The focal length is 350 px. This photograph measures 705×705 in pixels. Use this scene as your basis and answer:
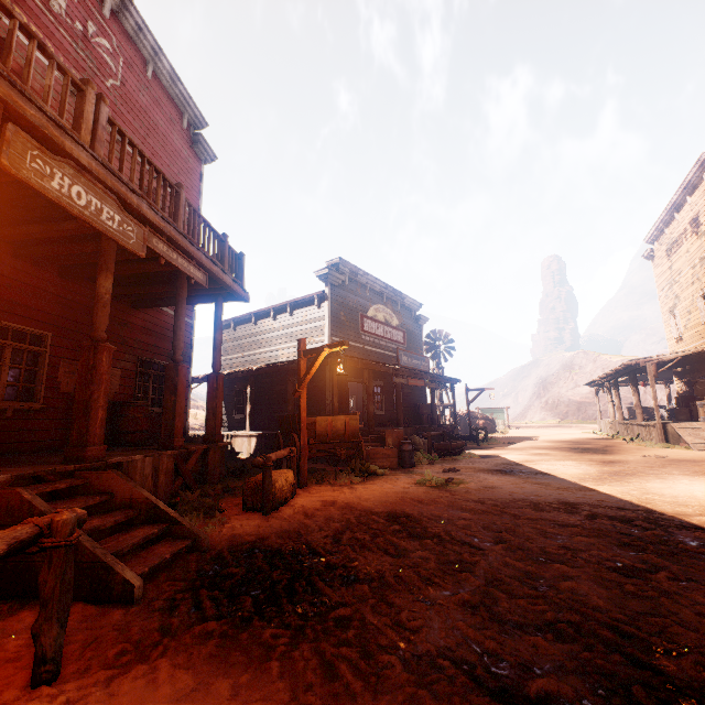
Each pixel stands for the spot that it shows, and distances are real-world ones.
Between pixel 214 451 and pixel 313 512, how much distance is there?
11.5ft

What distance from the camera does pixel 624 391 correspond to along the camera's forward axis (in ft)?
167

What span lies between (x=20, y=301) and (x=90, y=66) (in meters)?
6.32

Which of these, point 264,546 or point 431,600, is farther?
point 264,546

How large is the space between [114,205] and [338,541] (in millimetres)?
5348

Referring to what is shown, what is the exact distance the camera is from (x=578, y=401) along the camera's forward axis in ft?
181

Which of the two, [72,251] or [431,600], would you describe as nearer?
[431,600]

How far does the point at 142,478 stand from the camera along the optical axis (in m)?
5.62

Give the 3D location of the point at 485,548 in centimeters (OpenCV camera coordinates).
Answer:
(151, 223, 401)

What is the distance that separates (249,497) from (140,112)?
11.4 m

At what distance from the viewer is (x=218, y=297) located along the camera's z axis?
9.05 meters

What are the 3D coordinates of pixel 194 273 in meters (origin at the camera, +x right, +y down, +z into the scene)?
(-3.09, -1.54, 6.88)

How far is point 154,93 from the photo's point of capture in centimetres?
1110

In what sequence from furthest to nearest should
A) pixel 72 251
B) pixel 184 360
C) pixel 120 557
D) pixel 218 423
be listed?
pixel 184 360, pixel 218 423, pixel 72 251, pixel 120 557

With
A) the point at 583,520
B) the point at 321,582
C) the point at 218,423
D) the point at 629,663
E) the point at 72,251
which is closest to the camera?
the point at 629,663

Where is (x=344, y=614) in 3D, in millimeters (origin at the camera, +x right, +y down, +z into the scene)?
(-63, 2005, 2701)

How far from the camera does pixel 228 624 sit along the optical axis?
8.60ft

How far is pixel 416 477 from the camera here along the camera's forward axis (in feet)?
28.7

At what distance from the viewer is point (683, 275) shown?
64.8ft

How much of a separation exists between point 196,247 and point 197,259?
9.0 inches

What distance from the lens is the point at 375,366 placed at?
14523mm

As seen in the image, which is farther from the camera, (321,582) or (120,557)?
(120,557)

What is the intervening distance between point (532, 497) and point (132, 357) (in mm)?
10106
